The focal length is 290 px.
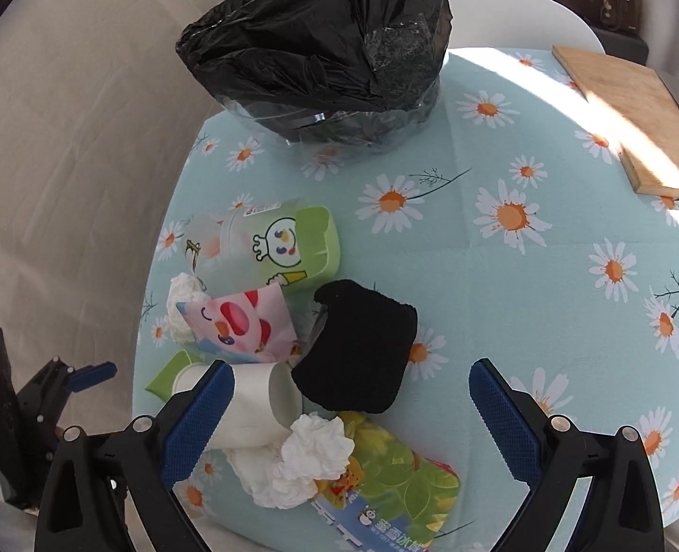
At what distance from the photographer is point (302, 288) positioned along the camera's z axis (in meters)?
0.21

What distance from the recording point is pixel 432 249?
221mm

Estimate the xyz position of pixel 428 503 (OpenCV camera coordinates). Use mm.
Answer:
(53, 138, 131)

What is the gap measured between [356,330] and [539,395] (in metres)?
0.14

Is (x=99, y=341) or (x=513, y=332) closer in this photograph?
(x=513, y=332)

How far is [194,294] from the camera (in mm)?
253

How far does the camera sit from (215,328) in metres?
0.20

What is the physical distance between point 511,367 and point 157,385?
32.1 cm

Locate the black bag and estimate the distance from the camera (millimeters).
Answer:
(320,46), 137 millimeters

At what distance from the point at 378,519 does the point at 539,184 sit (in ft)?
0.94

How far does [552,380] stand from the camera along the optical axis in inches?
6.13

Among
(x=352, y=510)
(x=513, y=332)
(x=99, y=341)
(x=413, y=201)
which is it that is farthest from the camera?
(x=99, y=341)

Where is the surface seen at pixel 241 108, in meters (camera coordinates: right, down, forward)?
(-0.084, -0.142, 0.210)

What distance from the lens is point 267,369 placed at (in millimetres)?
187

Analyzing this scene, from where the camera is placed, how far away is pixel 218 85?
156 mm

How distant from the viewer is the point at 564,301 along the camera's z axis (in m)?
0.17

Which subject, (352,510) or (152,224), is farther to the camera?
(152,224)

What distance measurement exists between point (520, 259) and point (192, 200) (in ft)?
1.31
